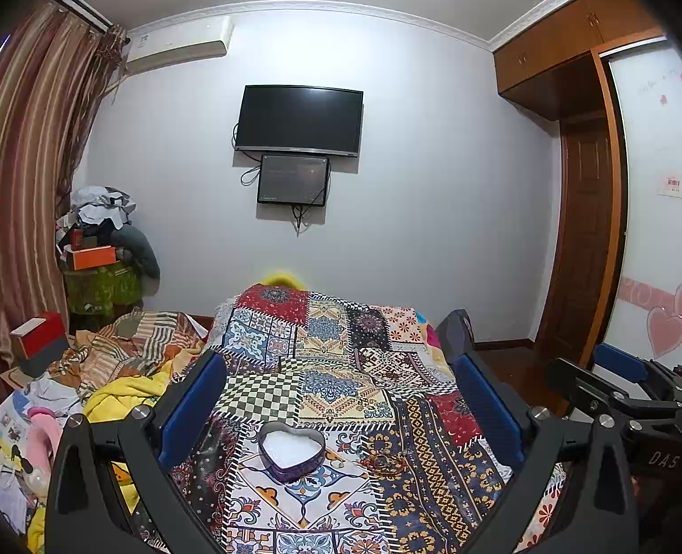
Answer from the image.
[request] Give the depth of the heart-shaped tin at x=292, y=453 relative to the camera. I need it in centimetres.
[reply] 33.3
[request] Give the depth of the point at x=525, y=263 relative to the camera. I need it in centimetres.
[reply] 182.0
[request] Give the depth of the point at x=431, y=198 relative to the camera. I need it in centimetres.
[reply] 163.6
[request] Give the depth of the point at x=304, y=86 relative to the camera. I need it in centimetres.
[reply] 133.7
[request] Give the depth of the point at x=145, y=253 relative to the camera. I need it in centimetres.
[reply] 139.0
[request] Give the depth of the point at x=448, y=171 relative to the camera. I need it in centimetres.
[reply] 160.4
